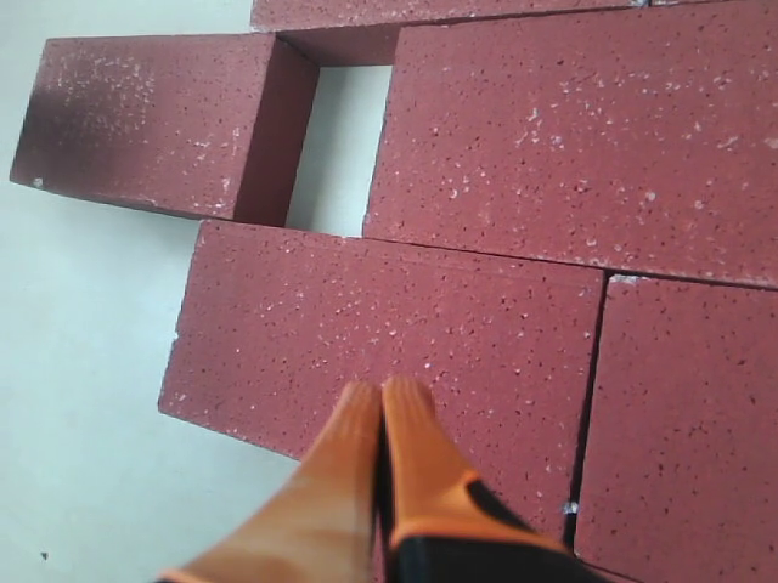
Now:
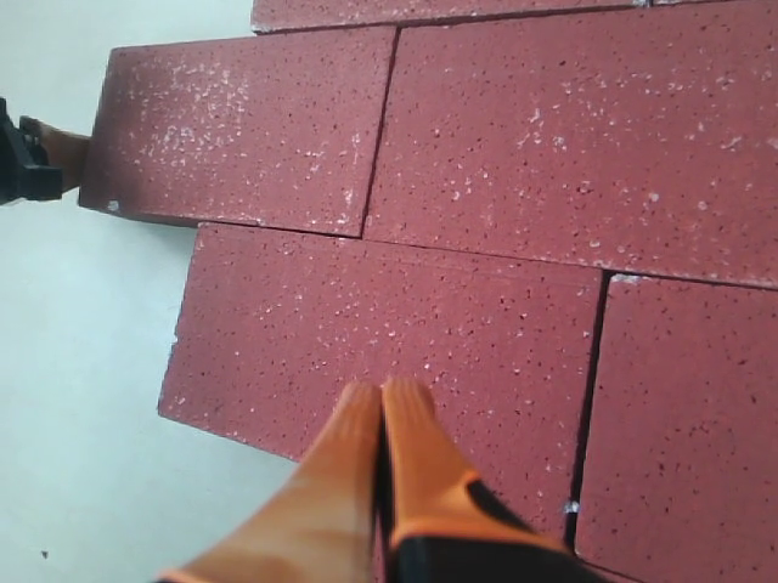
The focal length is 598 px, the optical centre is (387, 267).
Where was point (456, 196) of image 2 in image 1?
[454, 194]
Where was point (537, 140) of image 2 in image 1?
[535, 139]
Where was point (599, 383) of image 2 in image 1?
[599, 383]
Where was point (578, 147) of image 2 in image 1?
[575, 146]
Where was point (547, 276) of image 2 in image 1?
[549, 276]
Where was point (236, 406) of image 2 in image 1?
[237, 405]
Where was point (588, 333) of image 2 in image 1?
[590, 334]
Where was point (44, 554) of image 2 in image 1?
[44, 555]
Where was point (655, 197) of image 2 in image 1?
[652, 196]
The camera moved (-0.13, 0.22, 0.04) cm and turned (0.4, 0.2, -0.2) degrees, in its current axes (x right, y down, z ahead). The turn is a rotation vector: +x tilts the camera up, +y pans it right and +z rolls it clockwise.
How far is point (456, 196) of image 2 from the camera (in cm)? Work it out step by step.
Same point in image 1: (454, 194)
Lens distortion: small
Corrected for the turn = (454, 194) rotated by (-0.4, -0.2, 0.2) degrees = (452, 198)
Shift in x = 452 - 456 = -4 px, too small to triangulate
Depth by eye ≈ 29.9 cm
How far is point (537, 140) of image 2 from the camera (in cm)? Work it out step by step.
Same point in image 1: (535, 139)
Lens distortion: small
Corrected for the turn = (535, 139) rotated by (-0.4, -0.2, 0.2) degrees = (533, 144)
Shift in x = 533 - 537 = -4 px, too small to triangulate
Depth by eye ≈ 28.5 cm
